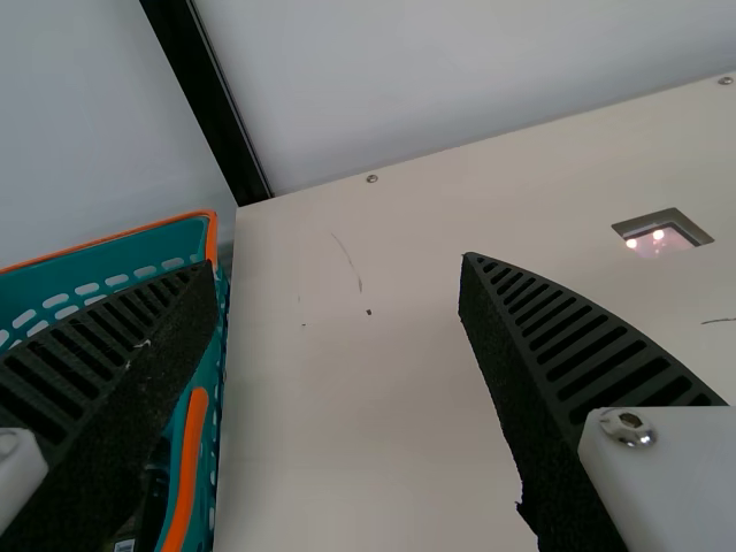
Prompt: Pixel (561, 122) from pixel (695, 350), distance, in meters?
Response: Best guess: 0.330 meters.

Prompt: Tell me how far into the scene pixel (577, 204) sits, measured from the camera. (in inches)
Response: The camera is 17.2 inches from pixel (577, 204).

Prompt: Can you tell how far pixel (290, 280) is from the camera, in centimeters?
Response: It's roughly 43.7 centimeters from the lens.

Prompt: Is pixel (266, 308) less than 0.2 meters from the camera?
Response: no

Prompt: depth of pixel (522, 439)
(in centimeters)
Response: 9.0 centimeters, roughly.

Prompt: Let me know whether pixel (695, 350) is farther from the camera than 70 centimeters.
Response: no

